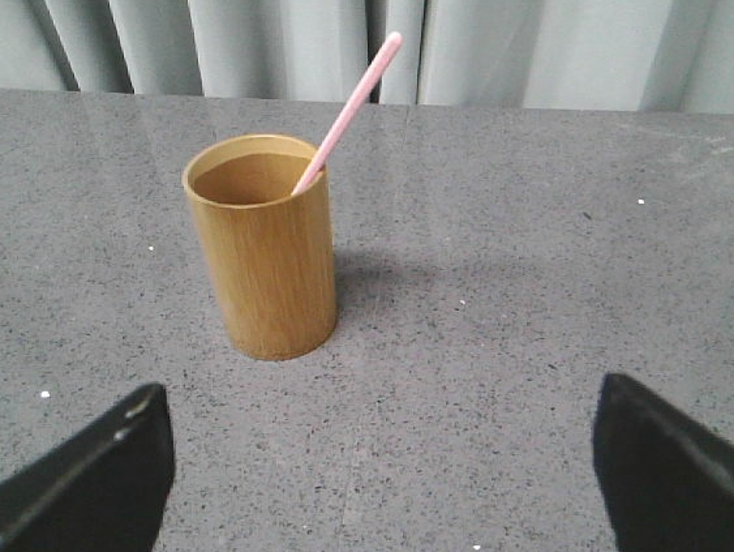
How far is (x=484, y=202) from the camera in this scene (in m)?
0.56

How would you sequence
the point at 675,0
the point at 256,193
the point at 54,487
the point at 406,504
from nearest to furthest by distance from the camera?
the point at 54,487 → the point at 406,504 → the point at 256,193 → the point at 675,0

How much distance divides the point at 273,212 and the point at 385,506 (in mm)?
172

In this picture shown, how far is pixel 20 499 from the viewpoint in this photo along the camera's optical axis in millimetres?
78

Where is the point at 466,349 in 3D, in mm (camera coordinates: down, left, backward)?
(49, -67, -437)

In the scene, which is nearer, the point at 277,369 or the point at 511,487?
the point at 511,487

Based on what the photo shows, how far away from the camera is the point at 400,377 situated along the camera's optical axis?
1.379ft

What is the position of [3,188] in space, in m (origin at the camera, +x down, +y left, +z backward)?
(-0.080, 0.331, -0.596)

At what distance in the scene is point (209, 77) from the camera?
2.333 ft

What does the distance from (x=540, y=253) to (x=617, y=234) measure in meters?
0.07

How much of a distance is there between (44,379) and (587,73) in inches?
22.47

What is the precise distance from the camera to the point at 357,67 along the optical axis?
0.69 meters

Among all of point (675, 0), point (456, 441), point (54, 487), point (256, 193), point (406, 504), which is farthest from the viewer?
point (675, 0)

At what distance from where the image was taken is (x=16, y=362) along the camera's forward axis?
44.2cm

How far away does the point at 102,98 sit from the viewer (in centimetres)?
72.0

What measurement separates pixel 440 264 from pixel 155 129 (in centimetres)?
35.0

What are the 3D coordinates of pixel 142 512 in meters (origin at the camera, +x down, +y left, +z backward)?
(0.036, 0.034, -0.102)

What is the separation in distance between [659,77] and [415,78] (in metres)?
0.25

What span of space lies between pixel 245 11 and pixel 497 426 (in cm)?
51.2

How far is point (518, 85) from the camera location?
70.0 cm

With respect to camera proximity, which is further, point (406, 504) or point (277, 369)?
point (277, 369)

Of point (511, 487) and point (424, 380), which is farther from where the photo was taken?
point (424, 380)

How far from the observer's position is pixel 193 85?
747 mm
